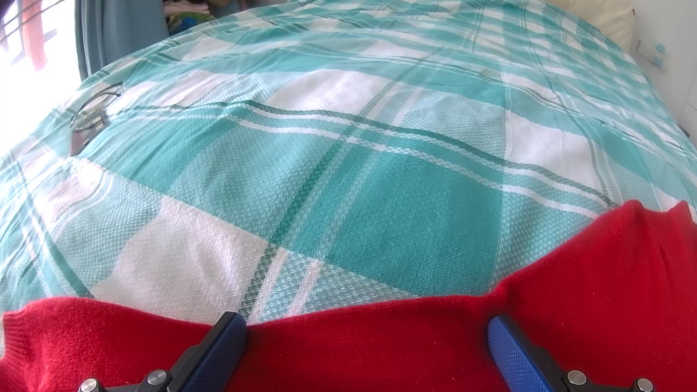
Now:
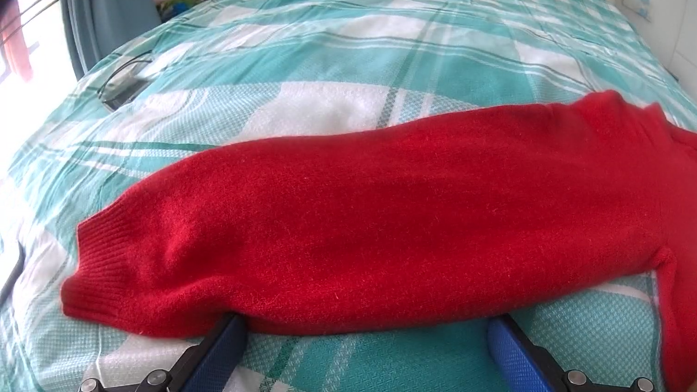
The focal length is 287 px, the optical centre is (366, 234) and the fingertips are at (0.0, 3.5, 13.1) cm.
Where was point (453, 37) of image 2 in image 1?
[415, 111]
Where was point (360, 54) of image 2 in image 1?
[269, 146]
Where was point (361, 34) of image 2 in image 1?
[293, 103]
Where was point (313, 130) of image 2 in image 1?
[170, 301]
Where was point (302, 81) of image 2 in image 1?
[179, 201]
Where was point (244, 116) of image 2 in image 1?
[119, 246]
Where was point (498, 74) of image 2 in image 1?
[457, 192]
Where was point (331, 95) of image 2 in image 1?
[203, 233]
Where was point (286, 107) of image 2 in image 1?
[153, 248]
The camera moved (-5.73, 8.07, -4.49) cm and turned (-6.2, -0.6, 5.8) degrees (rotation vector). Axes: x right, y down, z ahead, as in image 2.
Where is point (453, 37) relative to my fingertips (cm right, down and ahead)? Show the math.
In image 1: (415, 111)
Lens distortion: too large to triangulate
Depth: about 21.4 cm
Right of the camera: about 8.3 cm
Down from the camera: about -18.6 cm
Offset = (right, down, depth) - fingertips = (8.3, -18.6, 21.4) - (0.0, 3.5, 13.1) = (8.3, -22.1, 8.3) cm
Is that point where the fingertips would close? no
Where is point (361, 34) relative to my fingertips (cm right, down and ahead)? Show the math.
In image 1: (293, 103)
Lens distortion: too large to triangulate
Depth: about 21.9 cm
Right of the camera: about -0.4 cm
Down from the camera: about -18.6 cm
Offset = (right, down, depth) - fingertips = (-0.4, -18.6, 21.9) - (0.0, 3.5, 13.1) = (-0.4, -22.1, 8.8) cm
Is that point where the fingertips would close? no
